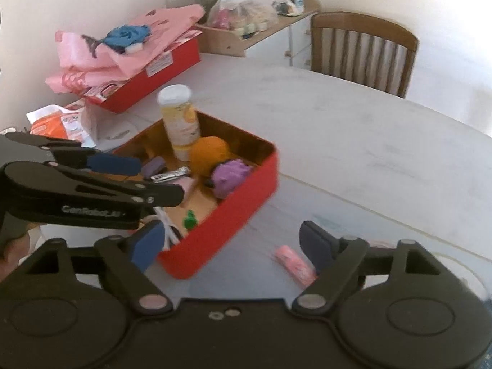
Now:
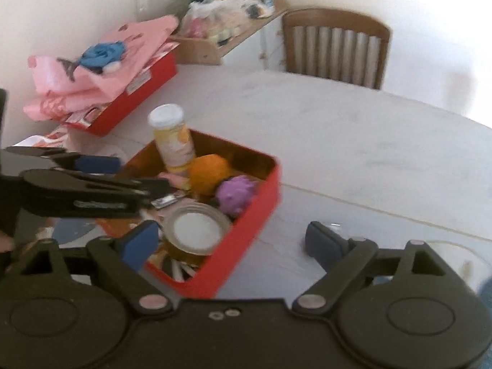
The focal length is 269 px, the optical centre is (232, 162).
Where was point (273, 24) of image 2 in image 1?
[302, 24]
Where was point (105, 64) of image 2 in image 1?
[128, 45]
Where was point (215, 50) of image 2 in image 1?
[238, 42]
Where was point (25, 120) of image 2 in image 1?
[46, 91]
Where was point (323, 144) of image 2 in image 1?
[329, 141]
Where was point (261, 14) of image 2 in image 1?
[289, 13]
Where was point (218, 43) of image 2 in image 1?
[243, 36]
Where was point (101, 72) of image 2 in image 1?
[123, 52]
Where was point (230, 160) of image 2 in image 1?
[235, 145]
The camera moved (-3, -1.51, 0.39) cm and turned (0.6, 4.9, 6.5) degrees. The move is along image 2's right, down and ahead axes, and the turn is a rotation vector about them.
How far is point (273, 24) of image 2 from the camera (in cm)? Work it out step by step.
Same point in image 1: (302, 24)
Lens distortion: too large to triangulate
Depth by eye ≈ 91.4 cm
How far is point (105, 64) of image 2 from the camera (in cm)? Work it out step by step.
Same point in image 1: (128, 45)
Lens distortion: too large to triangulate
Depth by eye ≈ 45.3 cm
